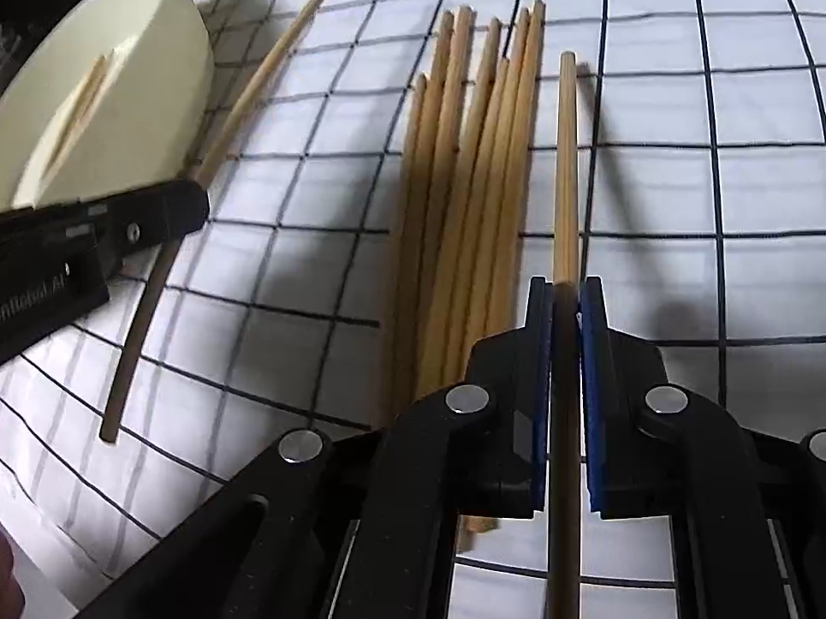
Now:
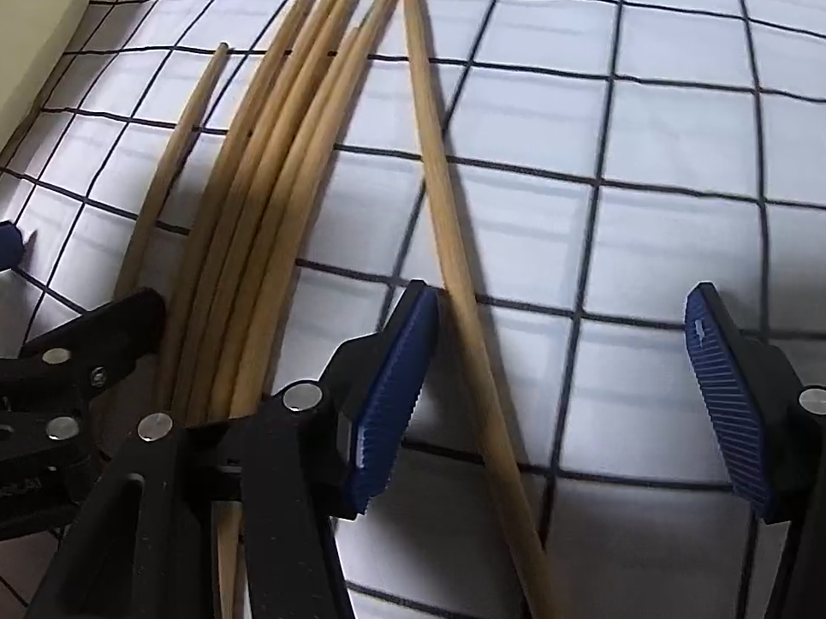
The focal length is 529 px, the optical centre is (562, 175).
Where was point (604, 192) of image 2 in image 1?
[720, 153]
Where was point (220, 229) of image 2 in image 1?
[431, 223]
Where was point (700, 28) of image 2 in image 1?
[763, 25]
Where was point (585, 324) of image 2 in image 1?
[726, 241]
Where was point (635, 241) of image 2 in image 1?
[748, 182]
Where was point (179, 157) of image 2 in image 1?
[370, 178]
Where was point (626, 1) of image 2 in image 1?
[703, 11]
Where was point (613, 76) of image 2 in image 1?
[708, 71]
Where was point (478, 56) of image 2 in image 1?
[605, 69]
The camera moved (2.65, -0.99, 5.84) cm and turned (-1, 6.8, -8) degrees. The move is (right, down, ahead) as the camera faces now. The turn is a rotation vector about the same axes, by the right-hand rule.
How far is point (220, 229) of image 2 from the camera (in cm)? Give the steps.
Match in image 1: (431, 223)
Lens distortion: too large to triangulate
Estimated depth ~ 13.3 cm
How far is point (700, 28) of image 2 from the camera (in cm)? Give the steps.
Match in image 1: (763, 25)
Lens distortion: too large to triangulate
Estimated depth ~ 18.0 cm
